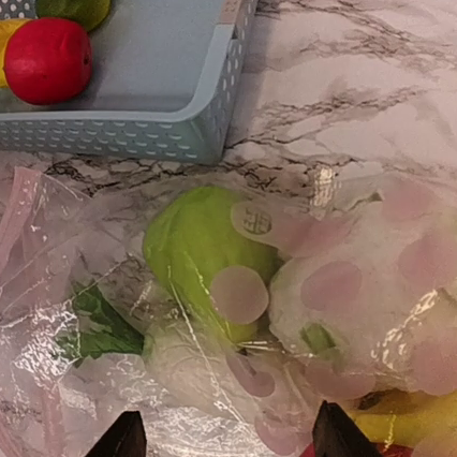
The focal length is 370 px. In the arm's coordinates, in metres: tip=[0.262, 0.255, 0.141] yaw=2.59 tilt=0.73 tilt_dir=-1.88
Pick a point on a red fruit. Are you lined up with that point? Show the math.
Red fruit: at (47, 64)
Spot straight below the gripper: (257, 389)
Gap right in the picture ≈ -0.151 m
Gap up in the picture ≈ 0.213 m
Picture right, in the arm's axes = (cos(yaw), sin(yaw)) = (cos(2.59), sin(2.59)) = (-0.852, 0.524)
Picture up, in the arm's axes = (-sin(yaw), cos(yaw)) = (-0.524, -0.852)
Move = gap right * picture right + gap up * picture up = -0.151 * (-0.852, 0.524) + 0.213 * (-0.524, -0.852) = (0.017, -0.261) m
Goal = tip + move = (0.262, 0.255) + (0.017, -0.261) = (0.279, -0.006) m
Length of the move = sqrt(0.017^2 + (-0.261)^2) = 0.262 m
Lined up (within 0.02 m)? 0.262 >= 0.02, so no
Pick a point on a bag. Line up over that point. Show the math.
Bag: at (211, 306)
Spot straight below the gripper: (257, 389)
Gap right in the picture ≈ -0.018 m
Gap up in the picture ≈ 0.037 m
Picture right, in the arm's axes = (cos(yaw), sin(yaw)) = (cos(2.59), sin(2.59)) = (-0.852, 0.524)
Picture up, in the arm's axes = (-sin(yaw), cos(yaw)) = (-0.524, -0.852)
Move = gap right * picture right + gap up * picture up = -0.018 * (-0.852, 0.524) + 0.037 * (-0.524, -0.852) = (-0.004, -0.041) m
Goal = tip + move = (0.262, 0.255) + (-0.004, -0.041) = (0.258, 0.214) m
Length of the move = sqrt((-0.004)^2 + (-0.041)^2) = 0.041 m
Lined up before moving (within 0.02 m)? 0.041 >= 0.02, so no
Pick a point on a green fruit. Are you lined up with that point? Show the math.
Green fruit: at (80, 3)
Spot straight below the gripper: (257, 389)
Gap right in the picture ≈ -0.149 m
Gap up in the picture ≈ 0.302 m
Picture right, in the arm's axes = (cos(yaw), sin(yaw)) = (cos(2.59), sin(2.59)) = (-0.852, 0.524)
Picture up, in the arm's axes = (-sin(yaw), cos(yaw)) = (-0.524, -0.852)
Move = gap right * picture right + gap up * picture up = -0.149 * (-0.852, 0.524) + 0.302 * (-0.524, -0.852) = (-0.031, -0.335) m
Goal = tip + move = (0.262, 0.255) + (-0.031, -0.335) = (0.231, -0.080) m
Length of the move = sqrt((-0.031)^2 + (-0.335)^2) = 0.336 m
Lined up (within 0.02 m)? 0.336 >= 0.02, so no
